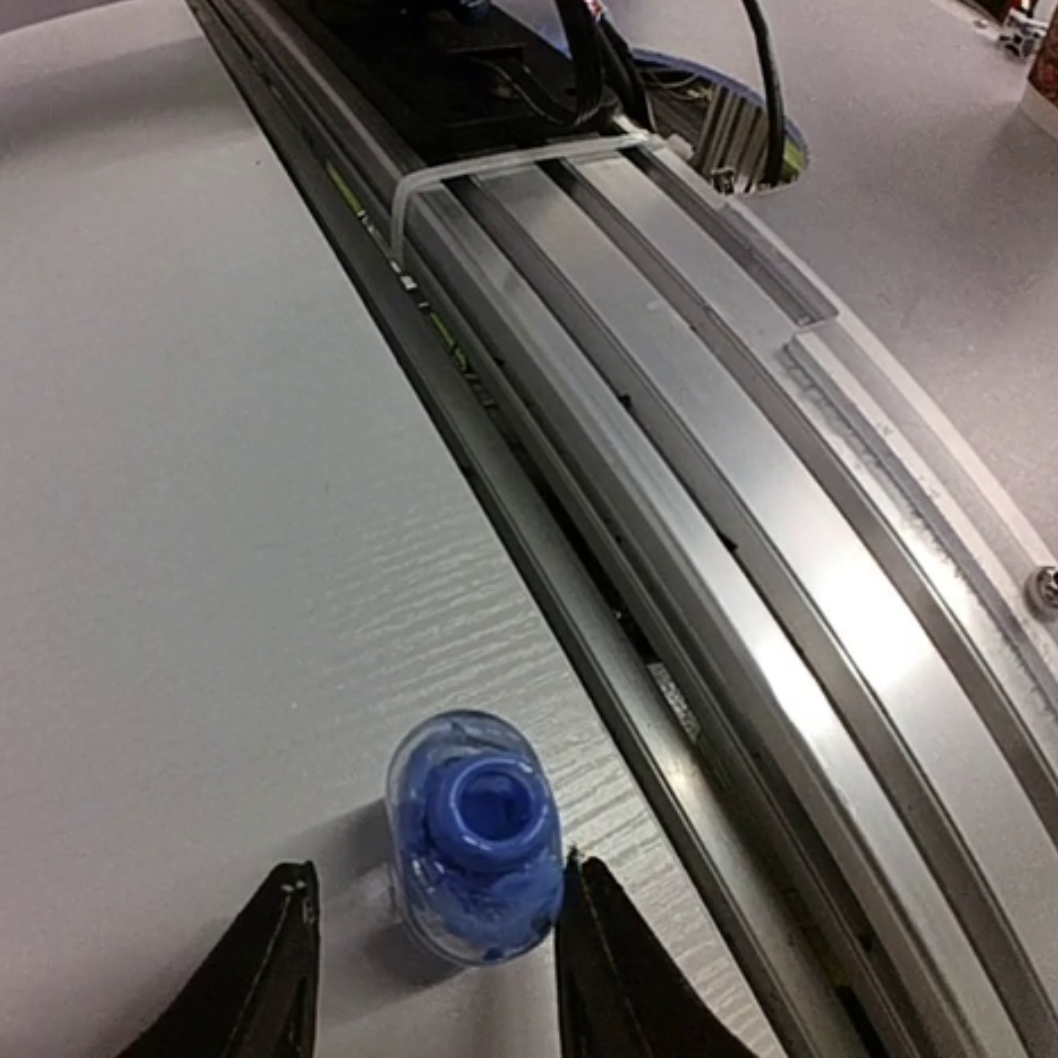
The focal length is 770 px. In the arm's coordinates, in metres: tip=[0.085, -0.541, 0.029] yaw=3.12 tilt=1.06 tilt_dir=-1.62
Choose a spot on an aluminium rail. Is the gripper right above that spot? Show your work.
Aluminium rail: at (757, 560)
Going straight down, the gripper lands at: (438, 900)
Error right in the image ≈ 0.060 m
Error up in the image ≈ 0.059 m
Image right, in the arm's axes = (cos(yaw), sin(yaw)) = (cos(3.12), sin(3.12)) = (-1.000, 0.022)
Image up, in the arm's axes = (-sin(yaw), cos(yaw)) = (-0.022, -1.000)
Move = error right × image right + error up × image up = 0.060 × (-1.000, 0.022) + 0.059 × (-0.022, -1.000) = (-0.061, -0.058) m
New position = tip + move = (0.085, -0.541) + (-0.061, -0.058) = (0.024, -0.599) m
Distance to move = √((-0.061)² + (-0.058)²) = 0.084 m
Lined up (within 0.02 m)? 0.084 ≥ 0.02, so no
